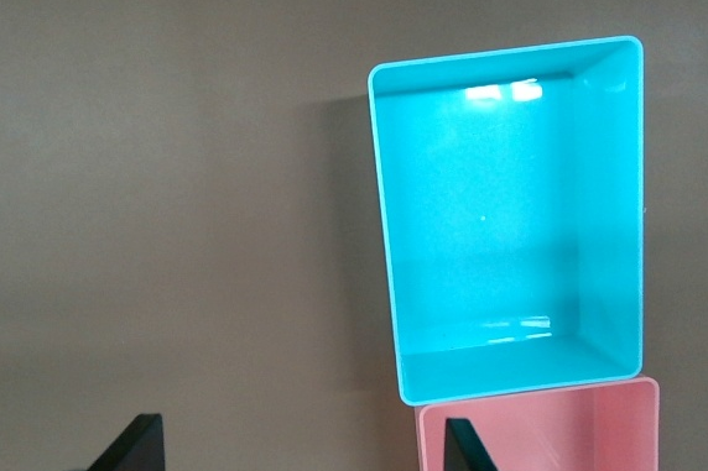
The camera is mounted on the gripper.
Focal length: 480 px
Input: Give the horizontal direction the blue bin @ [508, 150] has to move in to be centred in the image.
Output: left
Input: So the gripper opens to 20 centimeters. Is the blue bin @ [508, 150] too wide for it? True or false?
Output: true
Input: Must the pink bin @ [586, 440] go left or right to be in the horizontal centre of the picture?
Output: left
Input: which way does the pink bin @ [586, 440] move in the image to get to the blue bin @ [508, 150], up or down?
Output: up
